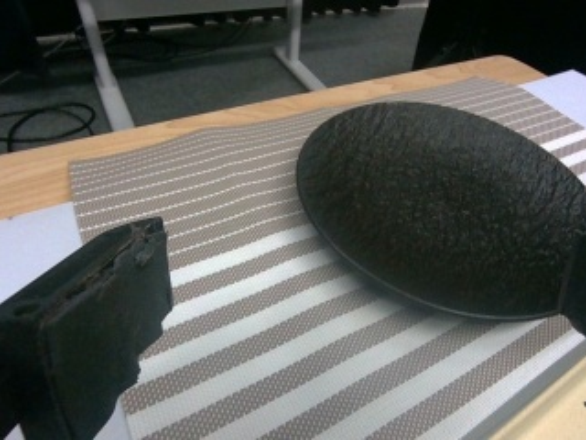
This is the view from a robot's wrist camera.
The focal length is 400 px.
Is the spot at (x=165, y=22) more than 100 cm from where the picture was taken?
Yes

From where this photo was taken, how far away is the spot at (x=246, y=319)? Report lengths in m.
Approximately 0.210 m

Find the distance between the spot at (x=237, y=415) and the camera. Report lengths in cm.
Approximately 17.7 cm

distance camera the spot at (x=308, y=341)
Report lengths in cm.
Approximately 20.2 cm

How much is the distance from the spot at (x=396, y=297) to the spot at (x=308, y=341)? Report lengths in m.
Approximately 0.058 m

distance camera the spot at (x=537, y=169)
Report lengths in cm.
Approximately 28.9 cm

